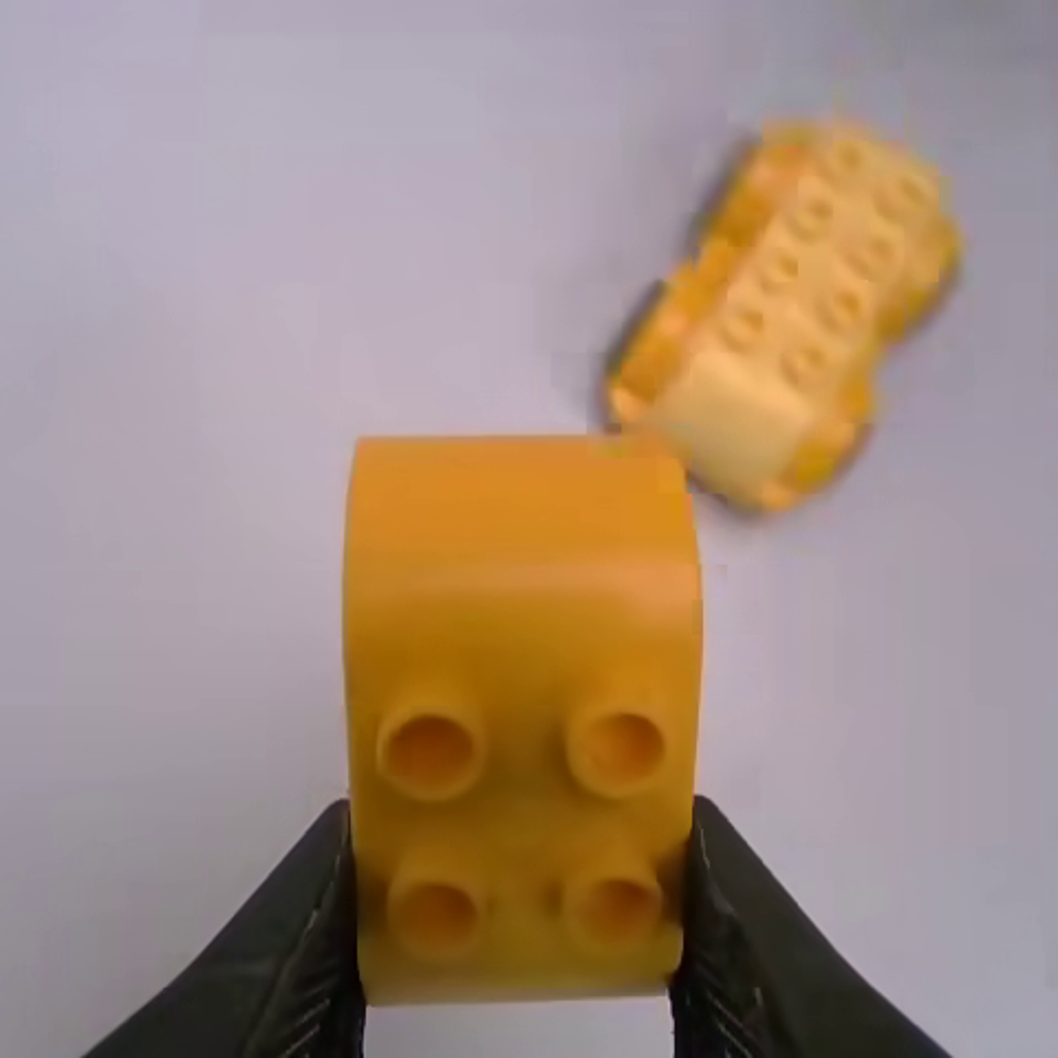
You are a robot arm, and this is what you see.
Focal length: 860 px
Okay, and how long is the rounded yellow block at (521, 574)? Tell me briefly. The estimate for the length of the rounded yellow block at (521, 574) is 5.4 centimeters.
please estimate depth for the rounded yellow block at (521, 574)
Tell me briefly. Looking through the camera, the rounded yellow block at (521, 574) is about 7.5 centimeters away.
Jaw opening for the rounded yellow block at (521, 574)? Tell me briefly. The width across the rounded yellow block at (521, 574) works out to 3.1 centimeters.
